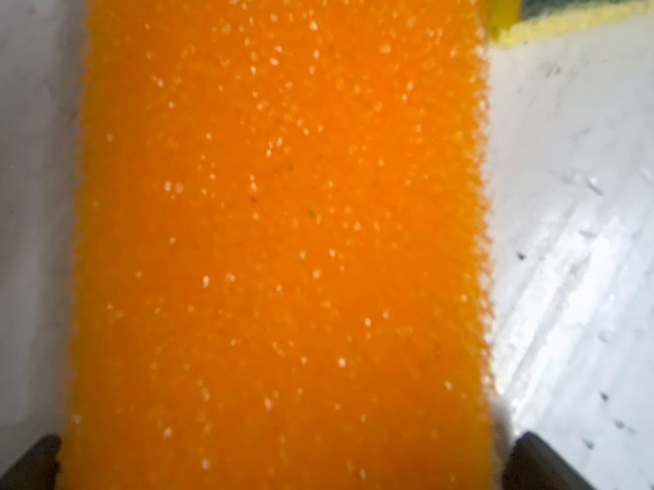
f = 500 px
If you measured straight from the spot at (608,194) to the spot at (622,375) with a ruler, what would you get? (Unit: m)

0.034 metres

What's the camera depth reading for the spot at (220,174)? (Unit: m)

0.078 metres

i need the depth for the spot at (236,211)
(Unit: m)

0.079 metres

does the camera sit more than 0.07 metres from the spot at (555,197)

Yes

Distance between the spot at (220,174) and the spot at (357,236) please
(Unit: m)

0.024 metres

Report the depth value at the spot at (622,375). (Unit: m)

0.108 metres

